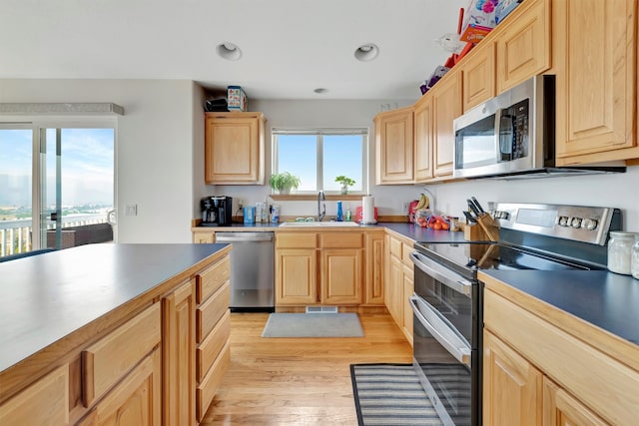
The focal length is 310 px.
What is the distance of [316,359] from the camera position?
2.19 metres

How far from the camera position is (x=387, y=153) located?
10.4 feet

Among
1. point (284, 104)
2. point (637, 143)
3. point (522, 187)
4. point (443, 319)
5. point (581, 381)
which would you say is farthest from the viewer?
point (284, 104)

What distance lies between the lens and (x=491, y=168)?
5.31 ft

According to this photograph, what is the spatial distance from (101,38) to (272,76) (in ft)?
4.79

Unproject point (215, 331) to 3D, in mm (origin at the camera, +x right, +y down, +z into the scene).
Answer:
(-566, 644, 1654)

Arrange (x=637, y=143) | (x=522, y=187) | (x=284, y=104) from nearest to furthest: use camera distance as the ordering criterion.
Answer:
1. (x=637, y=143)
2. (x=522, y=187)
3. (x=284, y=104)

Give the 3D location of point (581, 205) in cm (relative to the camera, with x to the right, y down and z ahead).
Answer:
(125, -4, 145)

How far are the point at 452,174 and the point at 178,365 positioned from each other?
196 centimetres

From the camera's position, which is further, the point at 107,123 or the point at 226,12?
the point at 107,123

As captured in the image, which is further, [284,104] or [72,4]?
[284,104]

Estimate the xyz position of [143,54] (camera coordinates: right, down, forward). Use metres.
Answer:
(-1.58, -1.42, 2.73)

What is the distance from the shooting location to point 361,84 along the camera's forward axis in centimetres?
319

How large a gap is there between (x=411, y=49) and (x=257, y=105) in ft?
5.94

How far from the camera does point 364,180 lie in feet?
12.2

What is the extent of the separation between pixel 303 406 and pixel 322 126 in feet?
9.42

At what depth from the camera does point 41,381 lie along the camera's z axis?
56 cm

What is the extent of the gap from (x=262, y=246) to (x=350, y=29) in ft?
6.91

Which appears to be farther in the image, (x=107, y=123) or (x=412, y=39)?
(x=107, y=123)

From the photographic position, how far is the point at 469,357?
3.99ft

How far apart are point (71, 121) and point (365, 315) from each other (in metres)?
3.56

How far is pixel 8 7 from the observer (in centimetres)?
237

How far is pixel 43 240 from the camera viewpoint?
3115mm
